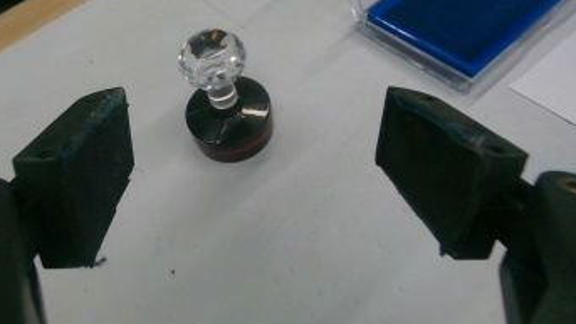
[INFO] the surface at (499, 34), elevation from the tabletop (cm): 1.5
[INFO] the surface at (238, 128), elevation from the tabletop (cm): 2.2
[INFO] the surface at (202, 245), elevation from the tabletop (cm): 0.0
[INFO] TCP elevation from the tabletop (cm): 10.7
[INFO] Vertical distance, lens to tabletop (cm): 19.5
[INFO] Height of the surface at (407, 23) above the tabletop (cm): 1.5
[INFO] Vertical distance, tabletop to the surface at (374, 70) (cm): 0.0
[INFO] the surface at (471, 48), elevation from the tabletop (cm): 1.5
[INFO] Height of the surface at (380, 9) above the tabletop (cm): 1.7
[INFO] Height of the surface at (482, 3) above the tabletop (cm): 1.5
